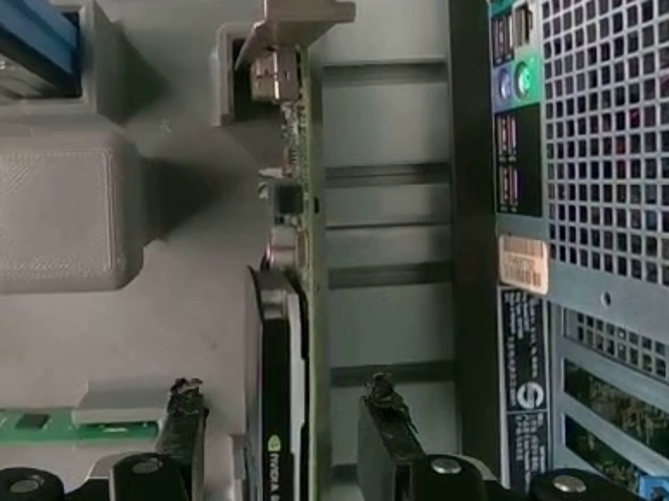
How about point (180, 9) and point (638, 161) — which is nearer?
point (638, 161)

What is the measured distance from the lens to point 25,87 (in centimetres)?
19.3

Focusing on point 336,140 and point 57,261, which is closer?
point 57,261

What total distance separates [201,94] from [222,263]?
66 mm

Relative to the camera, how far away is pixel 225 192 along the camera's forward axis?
259mm

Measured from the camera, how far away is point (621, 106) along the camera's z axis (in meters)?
0.177

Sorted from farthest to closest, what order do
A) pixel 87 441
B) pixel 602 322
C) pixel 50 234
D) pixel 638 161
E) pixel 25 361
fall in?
pixel 25 361 > pixel 87 441 > pixel 602 322 > pixel 638 161 > pixel 50 234

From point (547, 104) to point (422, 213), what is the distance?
0.073m

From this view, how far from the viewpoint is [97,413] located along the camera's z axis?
236 millimetres

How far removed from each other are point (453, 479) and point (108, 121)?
0.584 ft

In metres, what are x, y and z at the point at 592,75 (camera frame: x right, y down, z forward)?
(0.069, -0.048, 0.190)

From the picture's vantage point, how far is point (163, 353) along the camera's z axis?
26.1 centimetres

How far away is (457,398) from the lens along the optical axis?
0.896 feet

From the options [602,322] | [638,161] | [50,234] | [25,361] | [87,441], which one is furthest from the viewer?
[25,361]

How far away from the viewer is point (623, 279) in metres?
0.182

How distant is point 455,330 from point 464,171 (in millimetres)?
60

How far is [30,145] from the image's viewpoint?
0.373 ft

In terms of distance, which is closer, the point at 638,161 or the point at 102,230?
the point at 102,230

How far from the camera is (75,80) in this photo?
0.210 m

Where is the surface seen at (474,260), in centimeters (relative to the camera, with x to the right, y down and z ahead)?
(5.1, 0.3, 26.2)

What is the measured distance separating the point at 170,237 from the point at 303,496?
0.110 meters

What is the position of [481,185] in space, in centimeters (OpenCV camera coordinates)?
(5.3, -2.4, 25.8)

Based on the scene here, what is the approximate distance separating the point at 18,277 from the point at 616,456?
0.186 meters
